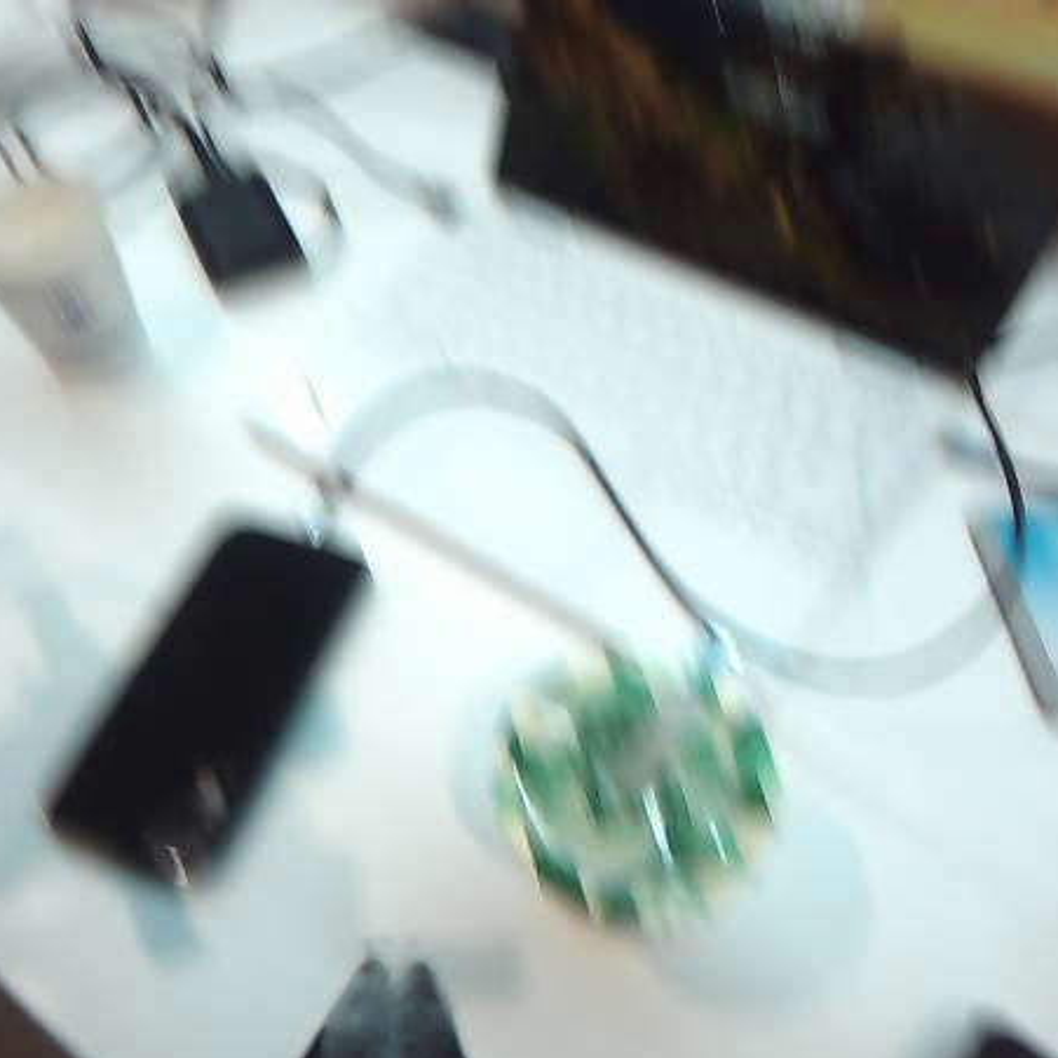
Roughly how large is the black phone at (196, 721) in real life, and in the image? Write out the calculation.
True size ≈ 15.4 cm
Endpoints: (118, 858), (299, 543)
Size in pixels = √((299 - 118)² + (858 - 543)²) = 363 px
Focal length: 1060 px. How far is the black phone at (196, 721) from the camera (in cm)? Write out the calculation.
Distance = focal length × true size / size in pixels = 1060 × 15.4 / 363 = 45.0 cm
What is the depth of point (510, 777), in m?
0.34
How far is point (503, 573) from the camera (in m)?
0.49
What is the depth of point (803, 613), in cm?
46.5
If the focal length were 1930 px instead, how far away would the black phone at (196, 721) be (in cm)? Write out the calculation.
Distance = focal length × true size / size in pixels = 1930 × 15.4 / 363 = 81.9 cm
